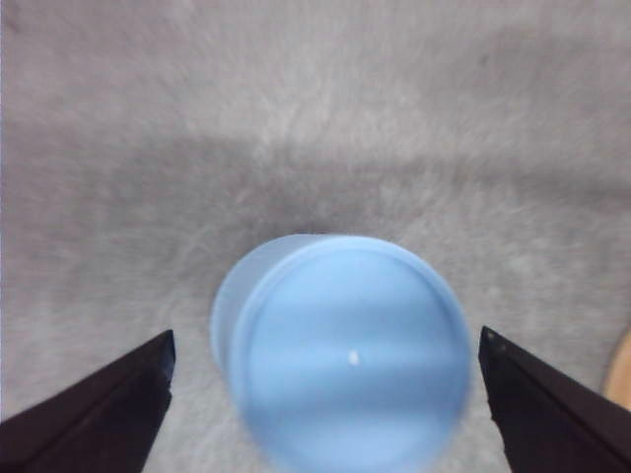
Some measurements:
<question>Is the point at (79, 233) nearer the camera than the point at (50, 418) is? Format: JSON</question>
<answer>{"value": false}</answer>
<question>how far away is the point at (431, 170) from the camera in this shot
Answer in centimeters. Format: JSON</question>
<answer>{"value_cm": 22.7}</answer>
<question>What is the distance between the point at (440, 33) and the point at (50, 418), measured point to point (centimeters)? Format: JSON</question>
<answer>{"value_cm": 23.7}</answer>
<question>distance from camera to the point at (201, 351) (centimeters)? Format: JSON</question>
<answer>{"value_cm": 19.9}</answer>
